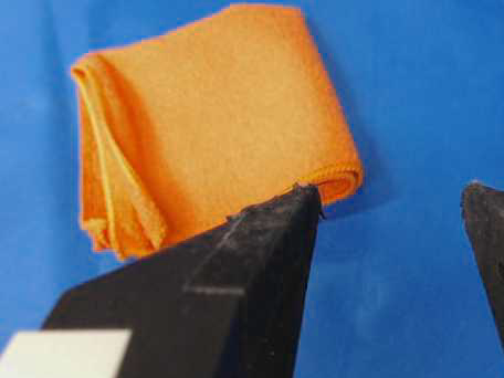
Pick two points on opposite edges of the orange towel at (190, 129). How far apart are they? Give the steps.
True size ≈ 13.7 cm
Endpoints: (81, 160), (334, 89)
Size in pixels = √((334 − 81)² + (160 − 89)²) = 263 px
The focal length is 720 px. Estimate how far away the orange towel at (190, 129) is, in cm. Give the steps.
Distance from the camera = focal length × true size / size in pixels = 720 × 13.7 / 263 = 37.5 cm
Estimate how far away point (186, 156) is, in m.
0.37
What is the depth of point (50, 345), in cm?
7.5
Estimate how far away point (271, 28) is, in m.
0.41
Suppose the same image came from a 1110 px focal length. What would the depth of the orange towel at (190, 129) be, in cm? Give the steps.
Distance from the camera = focal length × true size / size in pixels = 1110 × 13.7 / 263 = 57.8 cm
